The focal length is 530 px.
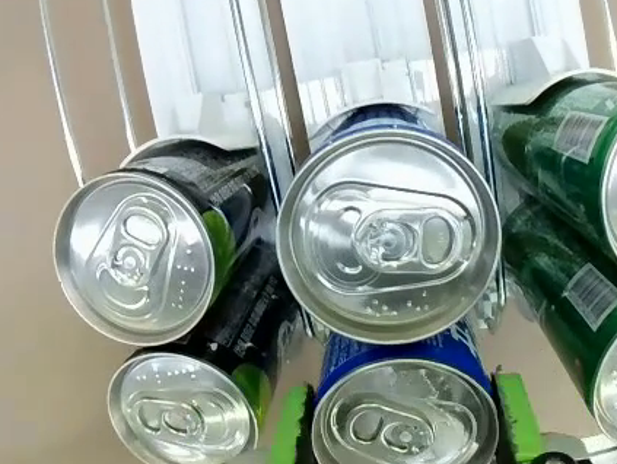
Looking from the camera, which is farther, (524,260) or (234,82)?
(234,82)

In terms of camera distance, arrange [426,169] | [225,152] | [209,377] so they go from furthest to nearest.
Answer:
[225,152] → [209,377] → [426,169]

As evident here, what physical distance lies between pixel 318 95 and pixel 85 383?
0.759 ft

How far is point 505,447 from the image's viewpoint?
114 millimetres

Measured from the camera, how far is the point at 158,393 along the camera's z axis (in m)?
0.158

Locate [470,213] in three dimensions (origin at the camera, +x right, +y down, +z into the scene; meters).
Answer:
(0.036, -0.004, 0.114)

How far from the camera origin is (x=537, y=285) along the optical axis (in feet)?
0.605

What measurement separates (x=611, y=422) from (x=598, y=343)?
0.081 ft

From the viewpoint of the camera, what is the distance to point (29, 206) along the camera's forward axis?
284mm

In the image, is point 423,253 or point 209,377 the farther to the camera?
point 209,377

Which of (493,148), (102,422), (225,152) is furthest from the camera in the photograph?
(102,422)

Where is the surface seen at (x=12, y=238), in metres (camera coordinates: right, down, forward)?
(-0.183, 0.002, 0.292)

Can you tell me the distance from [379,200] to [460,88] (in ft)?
0.465

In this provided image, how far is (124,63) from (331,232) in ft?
0.622

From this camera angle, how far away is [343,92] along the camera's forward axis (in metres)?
0.239

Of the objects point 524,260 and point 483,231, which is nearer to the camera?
point 483,231

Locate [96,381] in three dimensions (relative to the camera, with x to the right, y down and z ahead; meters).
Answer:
(-0.138, 0.093, 0.313)

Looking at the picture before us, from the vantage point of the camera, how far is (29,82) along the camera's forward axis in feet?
0.863

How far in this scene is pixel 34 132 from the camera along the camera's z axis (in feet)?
0.889

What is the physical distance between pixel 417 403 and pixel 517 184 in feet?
0.476

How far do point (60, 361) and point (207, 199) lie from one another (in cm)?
22.8

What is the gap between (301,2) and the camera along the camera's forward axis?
0.756 feet

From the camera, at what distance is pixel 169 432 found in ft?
0.527
